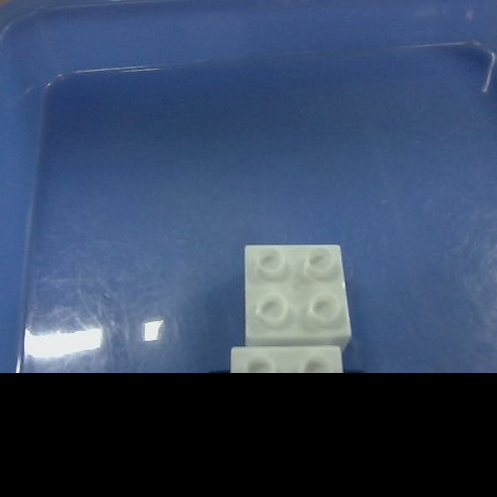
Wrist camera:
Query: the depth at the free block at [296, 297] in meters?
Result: Depth: 0.162 meters.
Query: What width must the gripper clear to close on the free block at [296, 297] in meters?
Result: roughly 0.032 meters
